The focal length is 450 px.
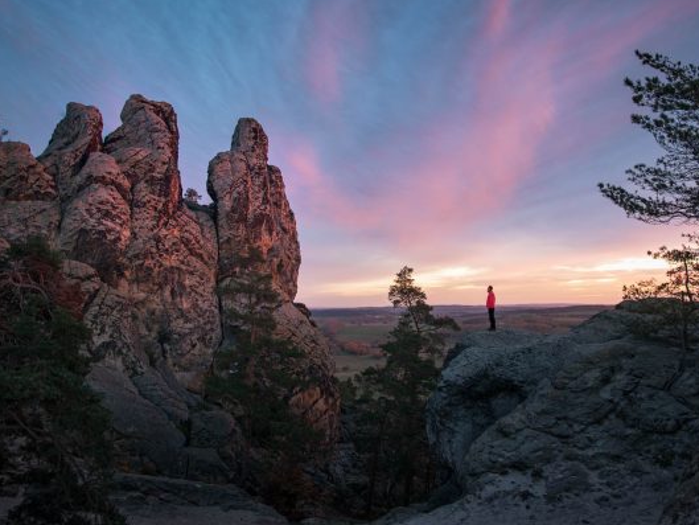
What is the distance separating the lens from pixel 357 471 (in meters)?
38.7

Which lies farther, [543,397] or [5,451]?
[543,397]

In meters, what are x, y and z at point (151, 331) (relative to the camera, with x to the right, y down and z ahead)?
(-17.37, 6.01, 41.38)

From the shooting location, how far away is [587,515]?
1343 cm

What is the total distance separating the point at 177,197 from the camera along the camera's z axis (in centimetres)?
4827

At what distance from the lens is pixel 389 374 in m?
31.0

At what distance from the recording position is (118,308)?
37264 mm

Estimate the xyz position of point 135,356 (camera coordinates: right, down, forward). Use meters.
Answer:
(-16.67, 7.31, 36.94)

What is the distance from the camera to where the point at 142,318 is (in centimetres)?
4129

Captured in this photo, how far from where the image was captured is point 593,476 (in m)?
14.9

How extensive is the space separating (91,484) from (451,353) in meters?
20.6

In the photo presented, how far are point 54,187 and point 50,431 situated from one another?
36834mm

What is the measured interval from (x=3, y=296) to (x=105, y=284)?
27979mm

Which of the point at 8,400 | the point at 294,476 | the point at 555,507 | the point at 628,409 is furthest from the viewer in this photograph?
the point at 294,476

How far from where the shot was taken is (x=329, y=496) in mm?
34100

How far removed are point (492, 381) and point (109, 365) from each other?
90.4ft

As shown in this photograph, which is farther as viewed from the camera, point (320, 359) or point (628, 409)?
point (320, 359)

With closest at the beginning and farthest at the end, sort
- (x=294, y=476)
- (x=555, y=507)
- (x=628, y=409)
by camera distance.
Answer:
1. (x=555, y=507)
2. (x=628, y=409)
3. (x=294, y=476)

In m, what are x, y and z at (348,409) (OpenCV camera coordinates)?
(0.00, 15.69, 49.21)

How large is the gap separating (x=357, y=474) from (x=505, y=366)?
2255cm

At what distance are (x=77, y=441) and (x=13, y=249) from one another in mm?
5203

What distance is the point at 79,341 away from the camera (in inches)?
493

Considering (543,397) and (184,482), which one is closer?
(543,397)
